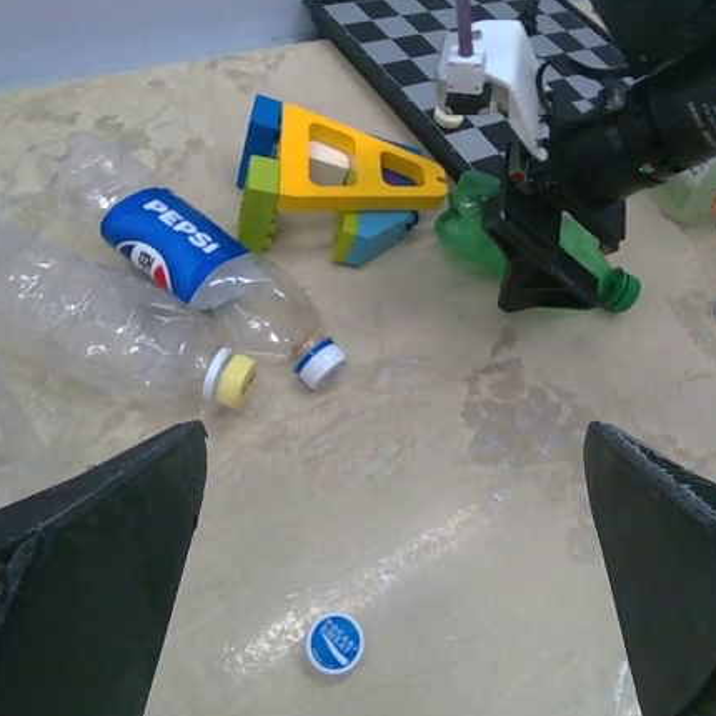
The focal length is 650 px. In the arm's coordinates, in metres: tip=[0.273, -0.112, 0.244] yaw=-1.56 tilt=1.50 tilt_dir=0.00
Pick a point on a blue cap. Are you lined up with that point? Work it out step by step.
Blue cap: pixel (335, 640)
Where the gripper would land if lowered straight down: (319, 647)
Error right in the picture ≈ 0.007 m
Error up in the picture ≈ 0.003 m
Picture right, in the arm's axes = (cos(yaw), sin(yaw)) = (cos(-1.56), sin(-1.56)) = (0.011, -1.000)
Picture up, in the arm's axes = (-sin(yaw), cos(yaw)) = (1.000, 0.011)
Move = error right × picture right + error up × picture up = 0.007 × (0.011, -1.000) + 0.003 × (1.000, 0.011) = (0.003, -0.007) m
Goal = tip + move = (0.273, -0.112) + (0.003, -0.007) = (0.276, -0.119) m
Distance to move = √(0.003² + (-0.007)²) = 0.008 m
Lined up (within 0.02 m)? 0.008 < 0.02, so yes
